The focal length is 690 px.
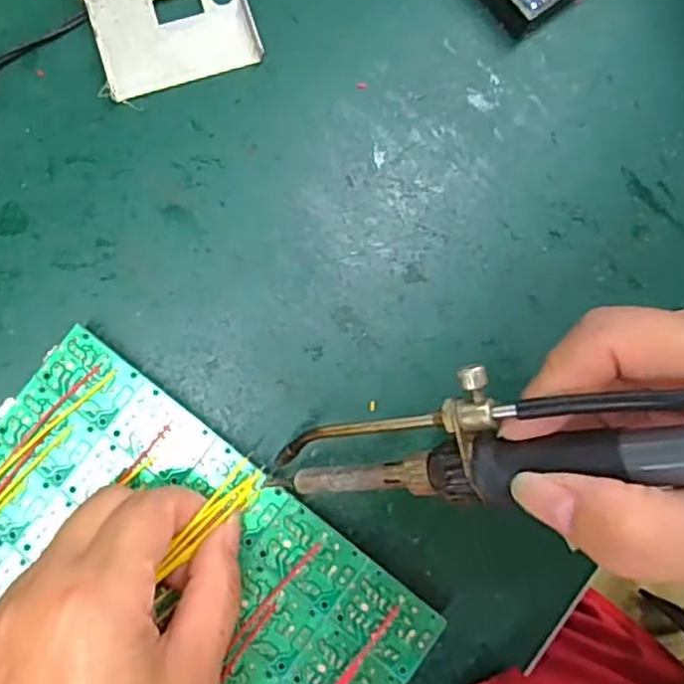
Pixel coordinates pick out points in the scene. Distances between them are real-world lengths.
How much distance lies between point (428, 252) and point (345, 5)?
0.388 feet

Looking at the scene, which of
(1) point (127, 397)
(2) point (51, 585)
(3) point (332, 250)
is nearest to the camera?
(2) point (51, 585)

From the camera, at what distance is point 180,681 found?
204 mm

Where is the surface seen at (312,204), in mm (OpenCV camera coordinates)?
(-13, -60, 289)

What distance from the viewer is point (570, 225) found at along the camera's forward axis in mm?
304

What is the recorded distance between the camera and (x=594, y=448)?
0.644 feet

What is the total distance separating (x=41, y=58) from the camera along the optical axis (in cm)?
27.8

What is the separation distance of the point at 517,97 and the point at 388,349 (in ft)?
0.41

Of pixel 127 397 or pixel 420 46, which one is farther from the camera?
pixel 420 46

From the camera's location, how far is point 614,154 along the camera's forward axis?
12.19 inches

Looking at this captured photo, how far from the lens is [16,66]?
0.906 ft

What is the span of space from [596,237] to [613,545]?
0.16 m

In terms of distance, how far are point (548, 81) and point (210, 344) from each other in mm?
188

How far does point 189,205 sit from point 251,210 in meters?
0.03

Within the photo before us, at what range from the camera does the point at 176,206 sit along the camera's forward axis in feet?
0.93

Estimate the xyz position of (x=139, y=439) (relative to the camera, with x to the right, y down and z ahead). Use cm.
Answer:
(-7.8, 3.6, 26.2)

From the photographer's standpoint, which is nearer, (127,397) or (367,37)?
(127,397)

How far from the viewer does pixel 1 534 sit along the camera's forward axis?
0.25 meters

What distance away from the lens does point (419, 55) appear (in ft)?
0.98

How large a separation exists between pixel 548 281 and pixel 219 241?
0.455ft

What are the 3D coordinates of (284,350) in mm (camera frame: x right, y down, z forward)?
(-25, 2, 284)

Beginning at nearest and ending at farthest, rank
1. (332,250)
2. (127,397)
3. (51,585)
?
(51,585) → (127,397) → (332,250)
